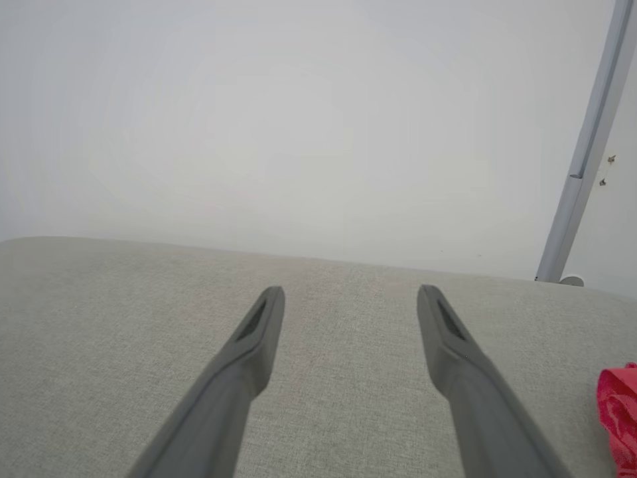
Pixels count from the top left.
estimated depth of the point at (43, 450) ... 23 centimeters
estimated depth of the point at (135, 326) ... 34 centimeters
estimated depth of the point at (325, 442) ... 22 centimeters
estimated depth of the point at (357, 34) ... 47 centimeters
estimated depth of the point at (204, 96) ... 56 centimeters
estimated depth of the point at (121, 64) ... 56 centimeters
